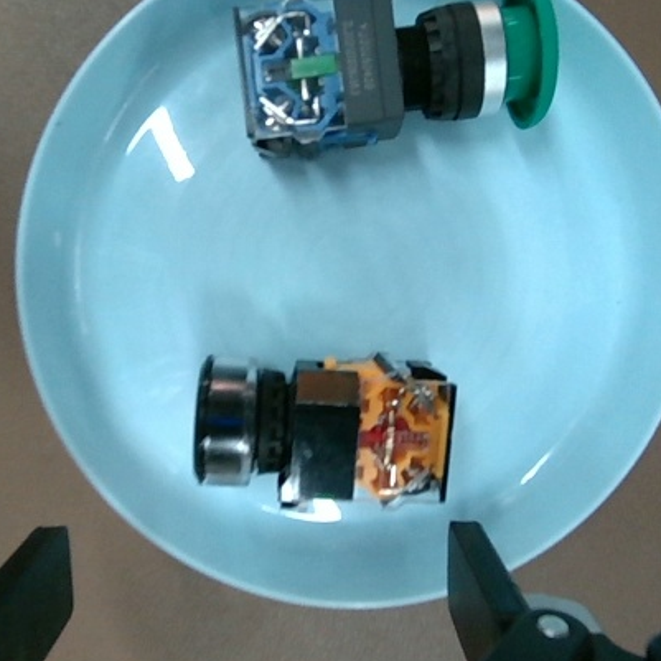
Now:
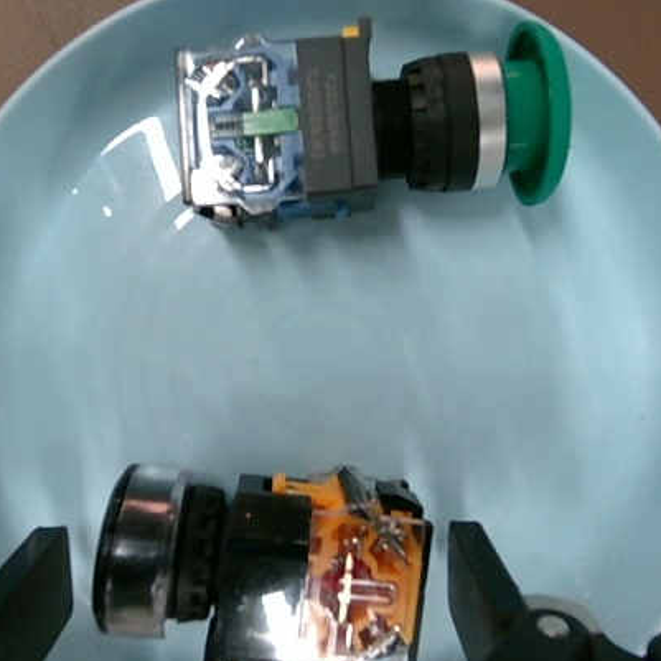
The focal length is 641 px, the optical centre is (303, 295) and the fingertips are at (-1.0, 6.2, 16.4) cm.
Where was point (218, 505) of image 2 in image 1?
[283, 382]
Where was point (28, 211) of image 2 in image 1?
[105, 151]
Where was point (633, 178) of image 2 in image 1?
[609, 102]
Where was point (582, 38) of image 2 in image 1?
out of view
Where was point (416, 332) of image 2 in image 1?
[432, 239]
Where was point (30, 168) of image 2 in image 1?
[105, 114]
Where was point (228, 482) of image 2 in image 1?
[285, 367]
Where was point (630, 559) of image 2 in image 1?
[608, 415]
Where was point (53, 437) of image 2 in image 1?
[137, 339]
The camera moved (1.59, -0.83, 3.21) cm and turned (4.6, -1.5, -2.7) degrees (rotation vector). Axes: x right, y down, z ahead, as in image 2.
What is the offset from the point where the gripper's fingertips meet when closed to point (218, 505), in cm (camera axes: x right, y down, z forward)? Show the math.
Match in image 1: (283, 382)
Lens distortion: small
With the camera's turn undone = (283, 382) rotated by (-4.6, 1.5, 2.7) degrees = (294, 434)
Disparity in x = 294 - 218 = 76 px
Pixels from centre = 294 - 303 = -9 px
Depth = (focal length * move right - pixels from centre * move ahead) / disparity = (641 * 1.59 - (-9) * 3.21) / 76 = (1019.19 - (-28.89)) / 76 = 1048.08 / 76 = 13.8 cm
Right of the camera = (x - centre x) * depth / focal length = (218 - 303) * 13.8 / 641 = -1.8 cm
Down from the camera = (y - centre y) * depth / focal length = (505 - 295) * 13.8 / 641 = 4.5 cm
From the fingertips = (right, down, depth) - fingertips = (-1.8, 4.5, 13.8) - (-1.0, 6.2, 16.4) = (-0.8, -1.7, -2.6) cm
Is that point where the fingertips would close? no
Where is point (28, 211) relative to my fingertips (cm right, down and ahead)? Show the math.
Match in image 1: (105, 151)
Lens distortion: small
With the camera's turn undone = (105, 151) rotated by (-4.6, 1.5, 2.7) degrees = (132, 197)
Disparity in x = 132 - 28 = 104 px
Pixels from centre = 132 - 303 = -171 px
Depth = (focal length * move right - pixels from centre * move ahead) / disparity = (641 * 1.59 - (-171) * 3.21) / 104 = (1019.19 - (-548.91)) / 104 = 1568.1 / 104 = 15.1 cm
Right of the camera = (x - centre x) * depth / focal length = (28 - 303) * 15.1 / 641 = -6.5 cm
Down from the camera = (y - centre y) * depth / focal length = (211 - 295) * 15.1 / 641 = -2.0 cm
From the fingertips = (right, down, depth) - fingertips = (-6.5, -2.0, 15.1) - (-1.0, 6.2, 16.4) = (-5.5, -8.2, -1.3) cm
Is that point where the fingertips would close? no
